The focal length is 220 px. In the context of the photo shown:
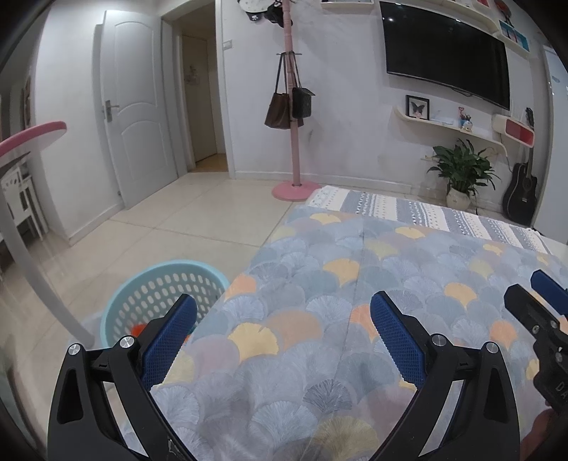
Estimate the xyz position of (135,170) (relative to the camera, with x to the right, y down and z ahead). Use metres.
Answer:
(-1.358, -0.591, 1.603)

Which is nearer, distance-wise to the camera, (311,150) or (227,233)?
(227,233)

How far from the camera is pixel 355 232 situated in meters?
0.359

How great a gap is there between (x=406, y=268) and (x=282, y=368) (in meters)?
0.216

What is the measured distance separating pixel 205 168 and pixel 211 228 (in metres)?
1.531

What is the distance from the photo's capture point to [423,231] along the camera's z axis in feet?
1.154

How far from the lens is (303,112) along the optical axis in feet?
4.022

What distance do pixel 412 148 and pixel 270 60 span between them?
1257mm

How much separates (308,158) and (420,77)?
1092 mm

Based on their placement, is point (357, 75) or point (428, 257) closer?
point (428, 257)

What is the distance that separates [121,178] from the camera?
4.833 feet

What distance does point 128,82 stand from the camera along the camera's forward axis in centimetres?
119.8

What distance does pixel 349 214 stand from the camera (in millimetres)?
419

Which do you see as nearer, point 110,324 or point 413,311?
point 413,311

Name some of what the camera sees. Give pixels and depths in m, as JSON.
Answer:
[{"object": "blue perforated basket", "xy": [159, 294], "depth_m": 0.421}]

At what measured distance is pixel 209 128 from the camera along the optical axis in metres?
2.853

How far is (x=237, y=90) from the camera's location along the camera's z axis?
1.485 m

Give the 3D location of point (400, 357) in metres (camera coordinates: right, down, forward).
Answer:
(0.046, 0.048, 0.068)
